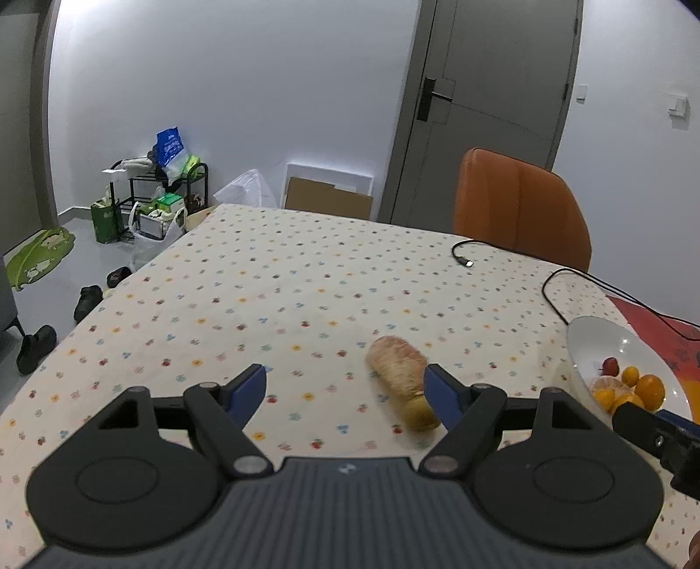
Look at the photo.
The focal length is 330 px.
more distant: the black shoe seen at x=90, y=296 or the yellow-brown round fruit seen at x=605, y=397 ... The black shoe.
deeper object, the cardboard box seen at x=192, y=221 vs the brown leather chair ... The cardboard box.
